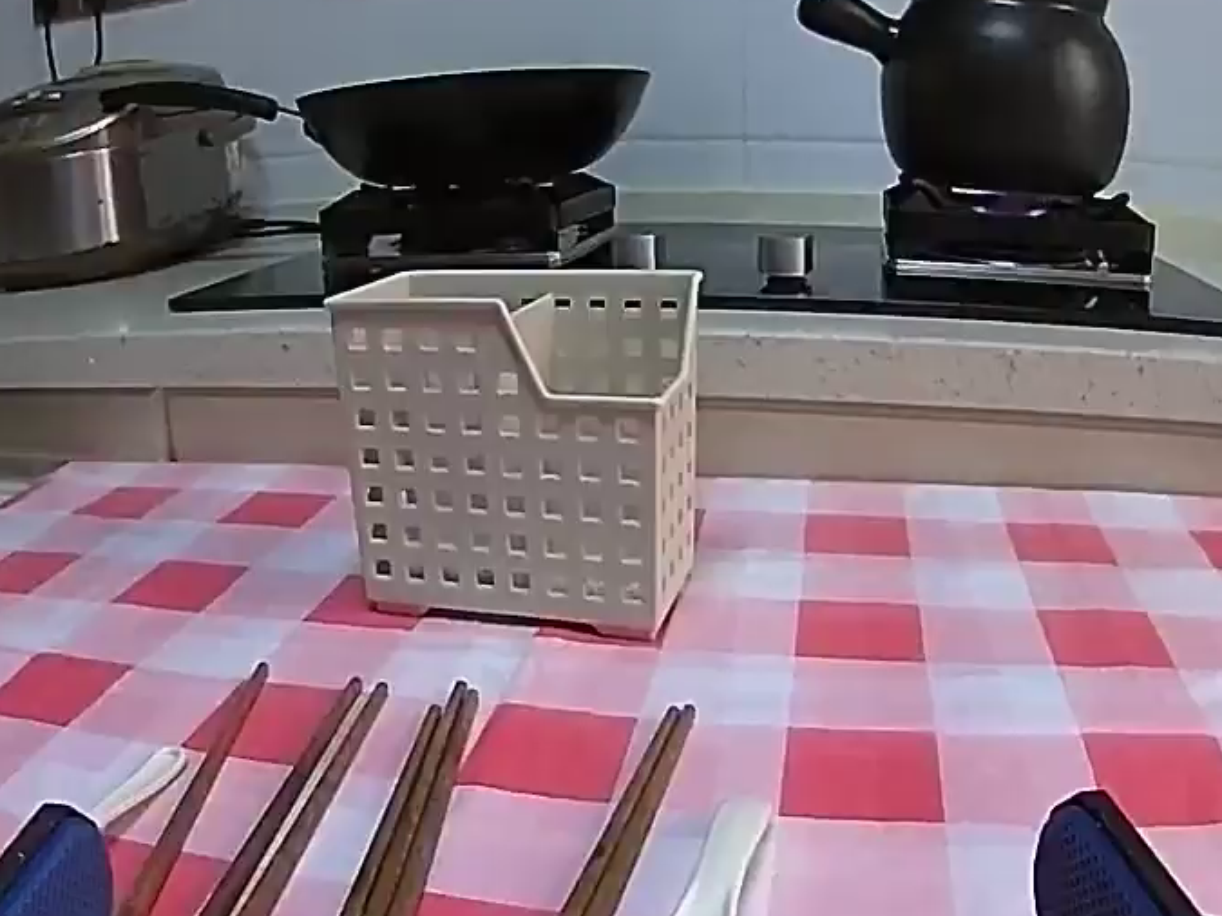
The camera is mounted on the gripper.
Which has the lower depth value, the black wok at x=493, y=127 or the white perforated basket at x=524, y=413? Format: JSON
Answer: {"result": "white perforated basket"}
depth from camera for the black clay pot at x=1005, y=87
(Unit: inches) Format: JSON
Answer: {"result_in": 29.6}
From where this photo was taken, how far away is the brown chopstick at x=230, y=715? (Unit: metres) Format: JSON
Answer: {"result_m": 0.422}
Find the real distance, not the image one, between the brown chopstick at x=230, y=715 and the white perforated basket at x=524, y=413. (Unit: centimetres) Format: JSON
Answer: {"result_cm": 17.0}
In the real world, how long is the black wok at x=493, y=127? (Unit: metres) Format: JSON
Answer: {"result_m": 0.262}
